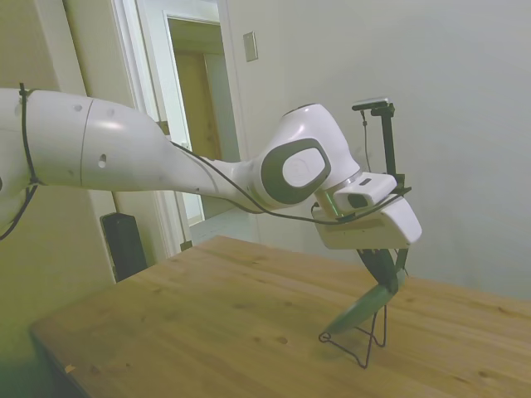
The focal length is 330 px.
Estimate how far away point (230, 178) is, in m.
0.544
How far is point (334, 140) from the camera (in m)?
0.490
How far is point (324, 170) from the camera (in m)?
0.466
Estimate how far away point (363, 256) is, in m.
0.561
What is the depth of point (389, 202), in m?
0.461
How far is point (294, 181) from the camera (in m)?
0.447
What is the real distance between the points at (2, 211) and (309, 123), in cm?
39.4
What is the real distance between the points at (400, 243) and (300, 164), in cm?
18.4
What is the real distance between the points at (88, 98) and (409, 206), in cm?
43.8
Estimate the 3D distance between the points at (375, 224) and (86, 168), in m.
0.393
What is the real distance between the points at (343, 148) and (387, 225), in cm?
13.2
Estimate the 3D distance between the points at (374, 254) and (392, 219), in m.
0.105
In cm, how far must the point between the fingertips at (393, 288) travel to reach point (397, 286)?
1.0
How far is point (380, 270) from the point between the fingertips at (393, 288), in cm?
4.7
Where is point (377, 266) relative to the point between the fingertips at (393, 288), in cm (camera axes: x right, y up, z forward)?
-3.2, 4.2, -1.5
